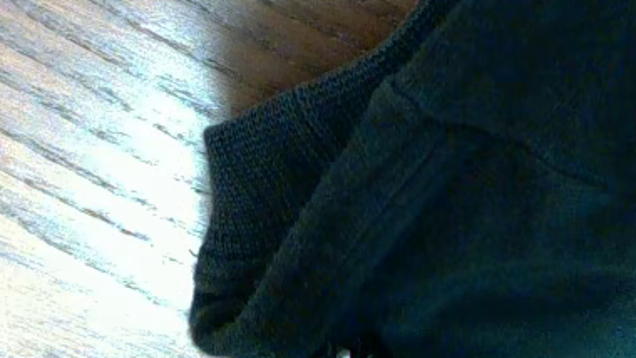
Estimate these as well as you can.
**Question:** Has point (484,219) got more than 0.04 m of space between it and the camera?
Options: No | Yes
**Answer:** Yes

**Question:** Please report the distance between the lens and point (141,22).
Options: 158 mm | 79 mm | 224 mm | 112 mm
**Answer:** 79 mm

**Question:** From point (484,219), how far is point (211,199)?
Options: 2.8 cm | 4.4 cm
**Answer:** 4.4 cm

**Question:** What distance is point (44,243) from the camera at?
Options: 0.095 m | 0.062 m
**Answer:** 0.095 m

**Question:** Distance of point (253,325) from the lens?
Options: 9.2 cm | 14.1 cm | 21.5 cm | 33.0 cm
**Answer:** 9.2 cm

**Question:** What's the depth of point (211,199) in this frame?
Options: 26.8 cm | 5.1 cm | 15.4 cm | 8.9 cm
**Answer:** 8.9 cm

